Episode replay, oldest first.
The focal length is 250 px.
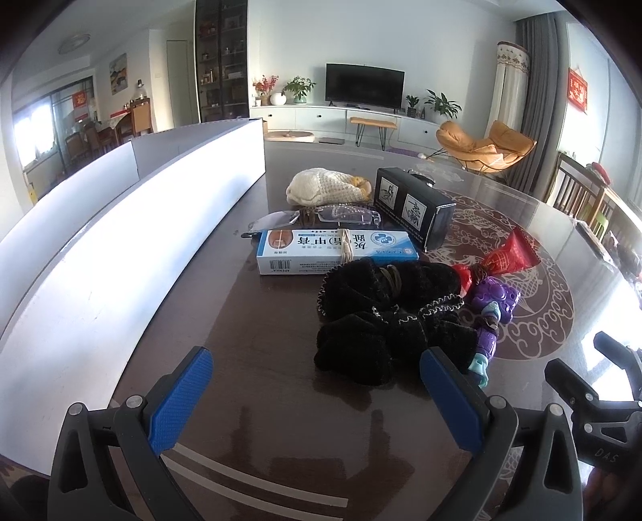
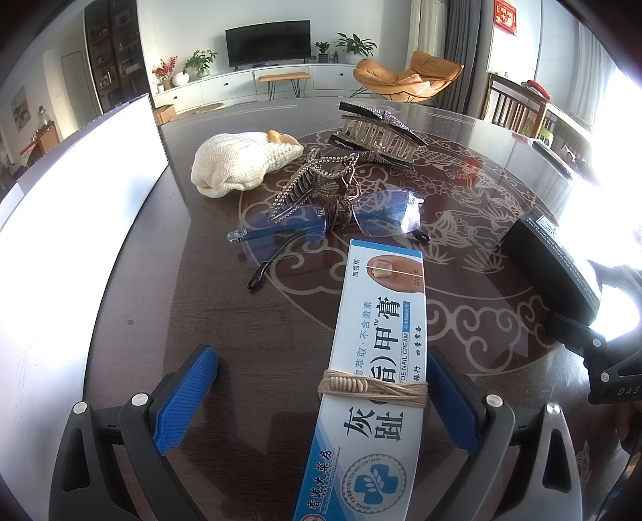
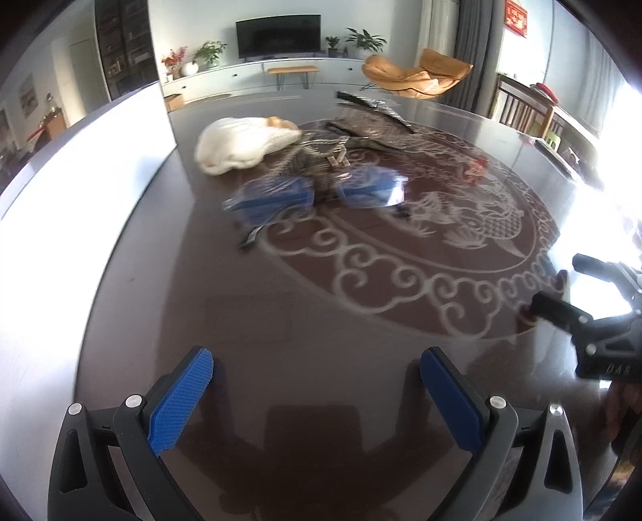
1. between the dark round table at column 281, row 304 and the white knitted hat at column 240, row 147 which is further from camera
the white knitted hat
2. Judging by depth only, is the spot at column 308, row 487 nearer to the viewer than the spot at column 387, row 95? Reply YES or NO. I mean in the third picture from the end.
YES
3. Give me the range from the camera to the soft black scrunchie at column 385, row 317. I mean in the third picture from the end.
5.8in
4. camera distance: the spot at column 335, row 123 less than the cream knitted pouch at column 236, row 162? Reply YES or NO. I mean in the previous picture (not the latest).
NO
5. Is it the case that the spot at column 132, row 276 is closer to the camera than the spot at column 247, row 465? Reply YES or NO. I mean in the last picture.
NO
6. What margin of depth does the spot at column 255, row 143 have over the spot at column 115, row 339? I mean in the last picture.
2.7in
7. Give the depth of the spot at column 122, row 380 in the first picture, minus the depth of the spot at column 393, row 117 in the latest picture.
-1.8in
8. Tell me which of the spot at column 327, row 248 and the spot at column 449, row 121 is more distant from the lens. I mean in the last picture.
the spot at column 449, row 121
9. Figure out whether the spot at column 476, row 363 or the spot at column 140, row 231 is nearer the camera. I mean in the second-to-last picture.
the spot at column 476, row 363
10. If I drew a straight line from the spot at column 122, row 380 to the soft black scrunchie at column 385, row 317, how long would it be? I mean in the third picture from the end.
7.8in
